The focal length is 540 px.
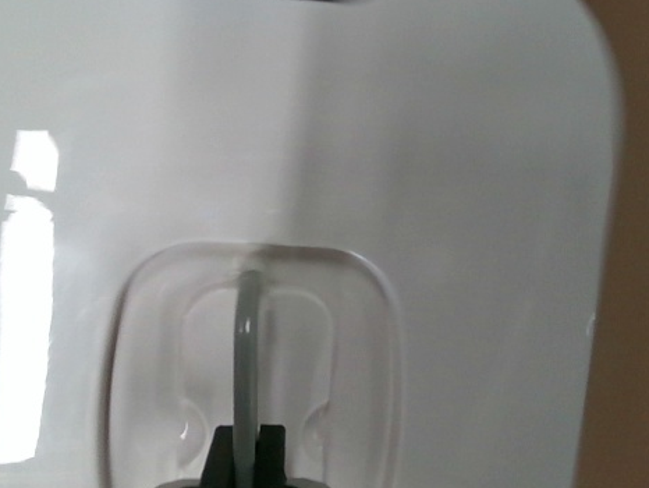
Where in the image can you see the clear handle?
(245, 332)

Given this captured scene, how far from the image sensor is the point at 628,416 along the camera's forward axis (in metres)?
0.345

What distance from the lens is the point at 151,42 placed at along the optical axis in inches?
8.91

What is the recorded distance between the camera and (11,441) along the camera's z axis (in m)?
0.224

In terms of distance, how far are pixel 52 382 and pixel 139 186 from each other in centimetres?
9.5

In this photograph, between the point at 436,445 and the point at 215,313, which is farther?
the point at 436,445

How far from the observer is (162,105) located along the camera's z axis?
231mm

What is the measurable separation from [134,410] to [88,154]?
0.374 feet

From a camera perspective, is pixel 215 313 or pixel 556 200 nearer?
pixel 215 313

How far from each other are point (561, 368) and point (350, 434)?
4.77 inches

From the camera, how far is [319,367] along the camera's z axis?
251mm

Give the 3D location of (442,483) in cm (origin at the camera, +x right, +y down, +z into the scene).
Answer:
(5.9, 12.0, 27.3)

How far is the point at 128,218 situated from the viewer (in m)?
0.232

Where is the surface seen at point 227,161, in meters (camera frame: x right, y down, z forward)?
(-0.043, -0.037, 0.238)

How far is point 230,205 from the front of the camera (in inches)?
9.46

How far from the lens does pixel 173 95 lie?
23.1cm

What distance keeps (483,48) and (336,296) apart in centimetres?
13.2
